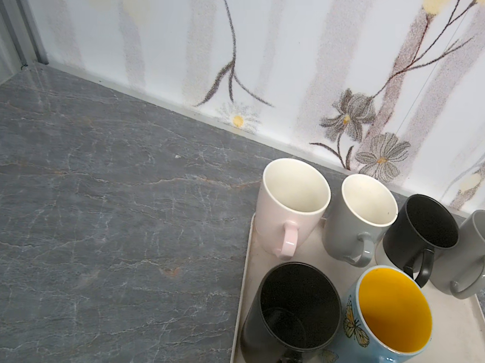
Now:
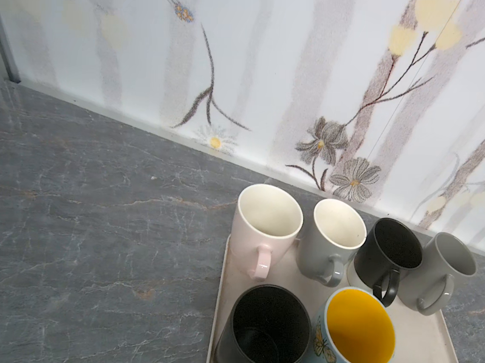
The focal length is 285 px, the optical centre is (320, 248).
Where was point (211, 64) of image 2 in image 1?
[233, 36]
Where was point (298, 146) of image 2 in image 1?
[323, 122]
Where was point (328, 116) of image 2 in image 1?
[355, 88]
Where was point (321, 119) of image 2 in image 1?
[347, 92]
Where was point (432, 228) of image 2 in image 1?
[464, 208]
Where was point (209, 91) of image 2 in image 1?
[231, 66]
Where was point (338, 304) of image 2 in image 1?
[370, 284]
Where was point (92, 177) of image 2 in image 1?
[118, 156]
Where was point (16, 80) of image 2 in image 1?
[44, 62]
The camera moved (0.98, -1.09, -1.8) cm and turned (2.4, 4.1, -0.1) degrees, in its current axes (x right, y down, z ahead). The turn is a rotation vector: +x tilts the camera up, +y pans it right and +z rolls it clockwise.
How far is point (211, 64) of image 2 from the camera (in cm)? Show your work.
Match in image 1: (233, 36)
Lens distortion: small, but non-square pixels can throw off triangulation
Depth ≈ 44.4 cm
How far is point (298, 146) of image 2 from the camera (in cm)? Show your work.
Match in image 1: (323, 122)
Lens distortion: small, but non-square pixels can throw off triangulation
Depth ≈ 54.4 cm
